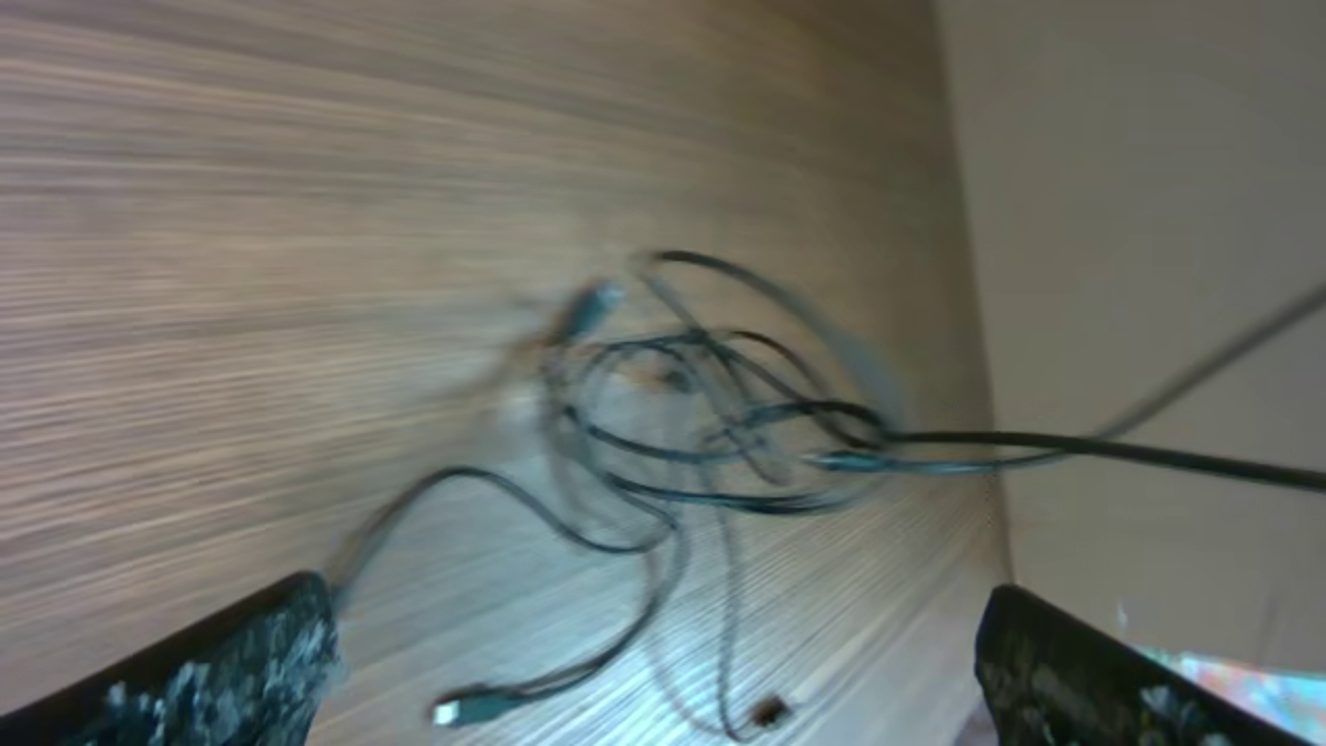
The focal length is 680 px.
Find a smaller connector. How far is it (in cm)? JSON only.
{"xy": [471, 705], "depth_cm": 28.7}
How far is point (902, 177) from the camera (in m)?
0.642
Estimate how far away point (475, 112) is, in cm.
31.0
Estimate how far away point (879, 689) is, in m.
0.543
